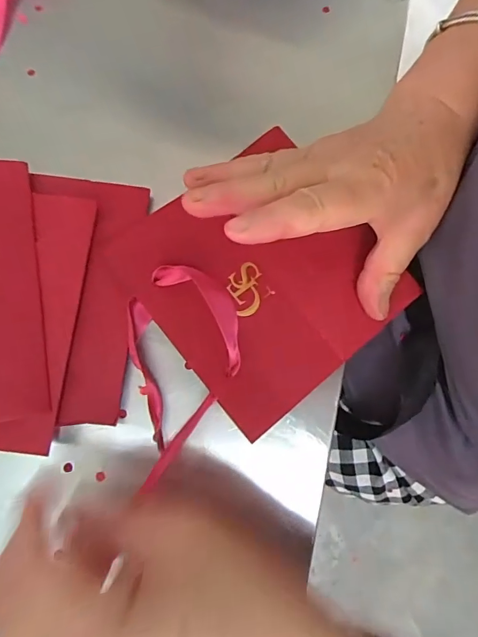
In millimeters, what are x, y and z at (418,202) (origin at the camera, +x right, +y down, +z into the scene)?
(95, -61, 214)

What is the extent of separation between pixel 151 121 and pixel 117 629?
2.798ft

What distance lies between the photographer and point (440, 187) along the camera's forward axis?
0.704 ft

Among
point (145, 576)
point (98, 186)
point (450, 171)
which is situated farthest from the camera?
point (98, 186)

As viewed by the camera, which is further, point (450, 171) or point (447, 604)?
point (447, 604)

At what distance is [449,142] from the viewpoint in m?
0.214

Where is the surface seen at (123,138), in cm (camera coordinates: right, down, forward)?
(-23.0, -36.1, 81.6)

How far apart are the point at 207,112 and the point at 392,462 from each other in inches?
29.65

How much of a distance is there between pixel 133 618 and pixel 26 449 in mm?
117

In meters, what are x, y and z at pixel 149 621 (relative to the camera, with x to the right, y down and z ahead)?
(-0.027, 0.091, 0.128)

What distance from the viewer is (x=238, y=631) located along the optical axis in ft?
0.438

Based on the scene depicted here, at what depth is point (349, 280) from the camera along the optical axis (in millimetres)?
242

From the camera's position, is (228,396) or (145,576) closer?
(145,576)

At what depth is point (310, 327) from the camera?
24.2 cm

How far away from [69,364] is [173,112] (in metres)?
0.736

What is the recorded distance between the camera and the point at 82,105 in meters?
0.733

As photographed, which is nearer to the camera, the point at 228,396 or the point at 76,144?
the point at 228,396

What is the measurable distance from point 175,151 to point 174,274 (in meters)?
0.737

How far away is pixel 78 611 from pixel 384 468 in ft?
1.017

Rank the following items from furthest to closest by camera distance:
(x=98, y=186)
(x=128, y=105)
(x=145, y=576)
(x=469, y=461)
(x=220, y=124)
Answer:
(x=220, y=124), (x=128, y=105), (x=469, y=461), (x=98, y=186), (x=145, y=576)

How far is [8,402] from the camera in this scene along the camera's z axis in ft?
0.691

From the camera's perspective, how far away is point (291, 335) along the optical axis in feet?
0.791

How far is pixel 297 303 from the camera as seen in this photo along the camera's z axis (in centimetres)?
24.4
